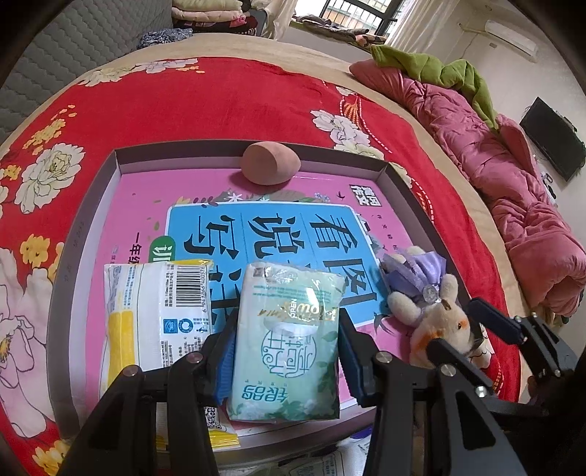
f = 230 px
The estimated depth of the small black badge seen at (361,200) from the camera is 0.22 metres.
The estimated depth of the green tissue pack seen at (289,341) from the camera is 0.09 metres.
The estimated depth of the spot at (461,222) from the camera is 0.29 metres.
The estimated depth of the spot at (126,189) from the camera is 0.15 metres.
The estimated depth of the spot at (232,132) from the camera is 0.23 metres.
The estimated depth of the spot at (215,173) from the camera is 0.19 metres.
